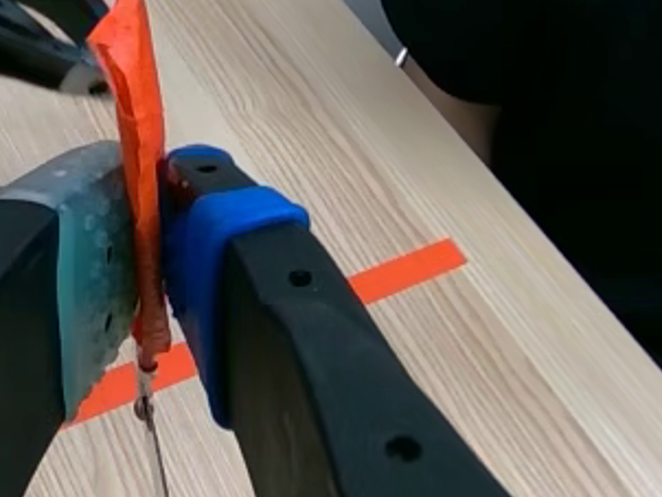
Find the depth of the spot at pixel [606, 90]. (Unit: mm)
579 mm.
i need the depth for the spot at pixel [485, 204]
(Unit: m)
0.576 m.
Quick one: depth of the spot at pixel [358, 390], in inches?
3.0 in.
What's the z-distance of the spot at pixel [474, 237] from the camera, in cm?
55.6 cm.
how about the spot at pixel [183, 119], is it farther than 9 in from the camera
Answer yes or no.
Yes.
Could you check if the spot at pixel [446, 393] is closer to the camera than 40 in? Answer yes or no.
Yes.
